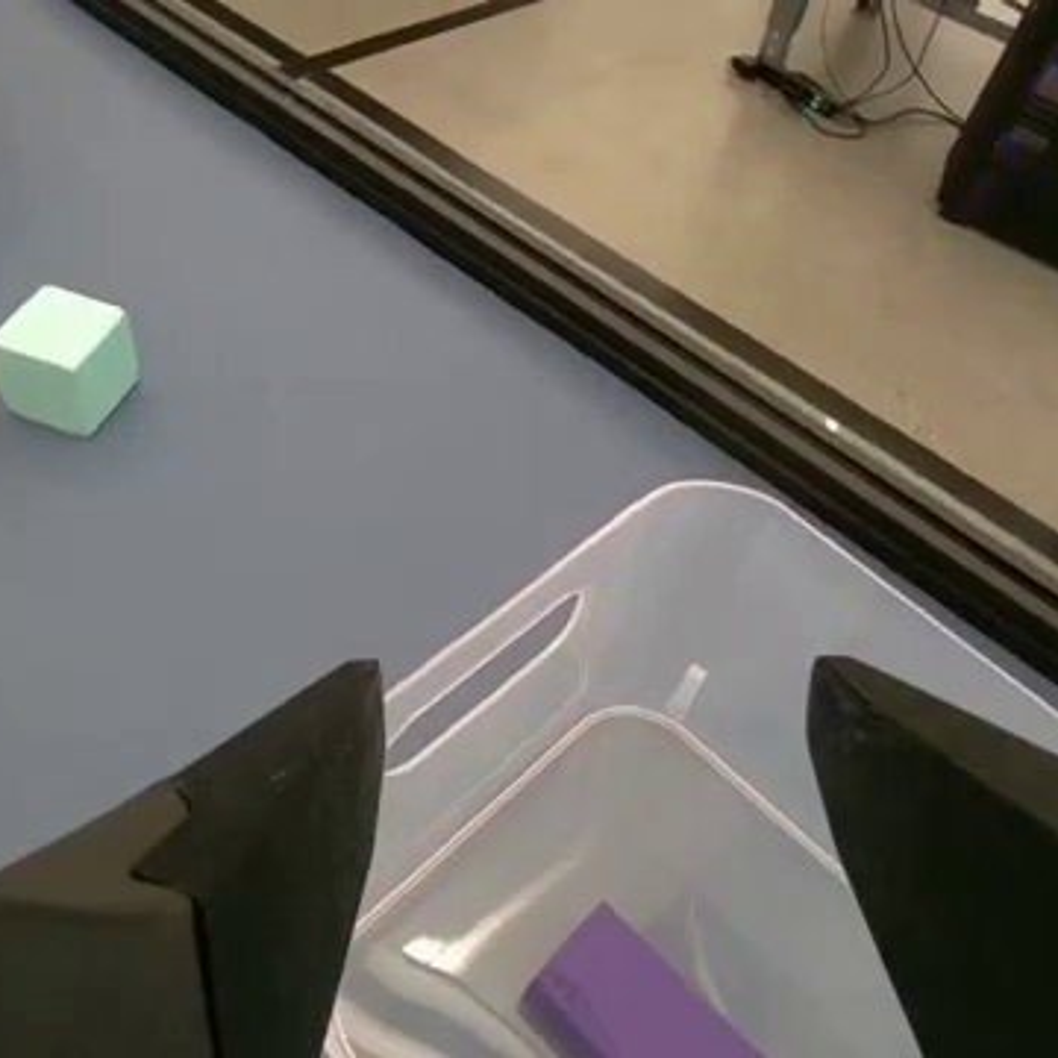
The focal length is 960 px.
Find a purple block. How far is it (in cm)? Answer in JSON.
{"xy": [609, 1003], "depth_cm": 20.0}
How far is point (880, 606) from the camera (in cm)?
20.1
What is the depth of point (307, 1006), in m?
0.079
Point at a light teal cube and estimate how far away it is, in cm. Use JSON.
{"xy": [63, 354], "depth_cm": 28.1}
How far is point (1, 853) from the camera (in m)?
0.217
